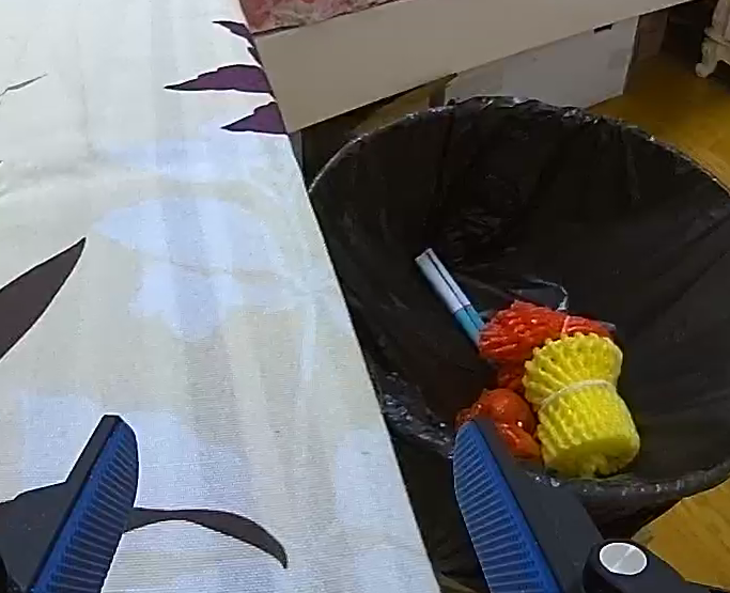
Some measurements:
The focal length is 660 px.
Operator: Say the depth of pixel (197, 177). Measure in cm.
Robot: I'd say 24.1cm.
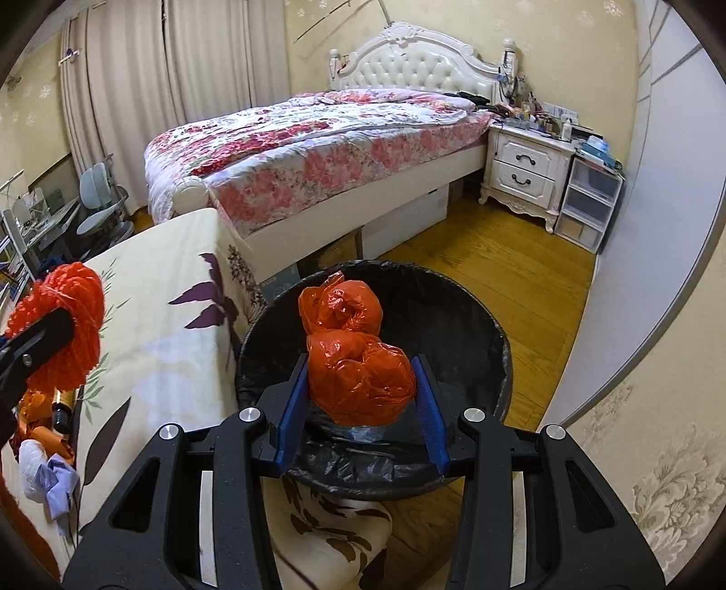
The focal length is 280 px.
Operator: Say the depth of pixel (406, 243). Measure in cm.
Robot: I'd say 138.6cm.
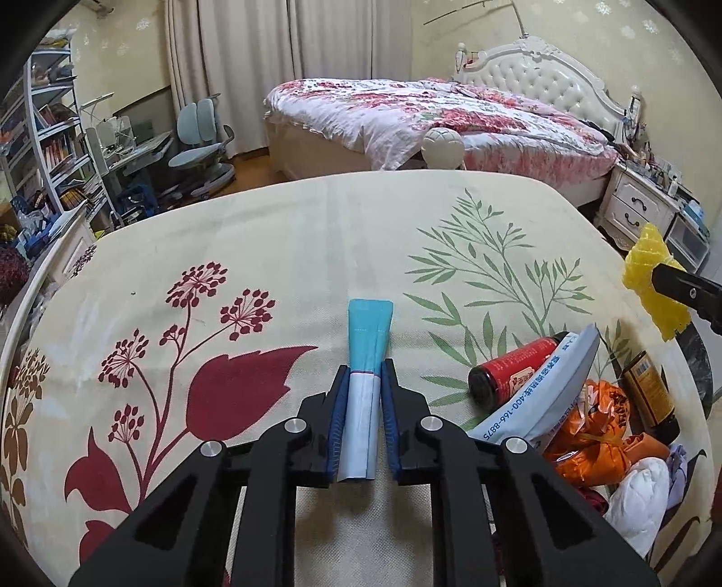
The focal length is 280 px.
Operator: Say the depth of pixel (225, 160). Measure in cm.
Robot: I'd say 218.2cm.
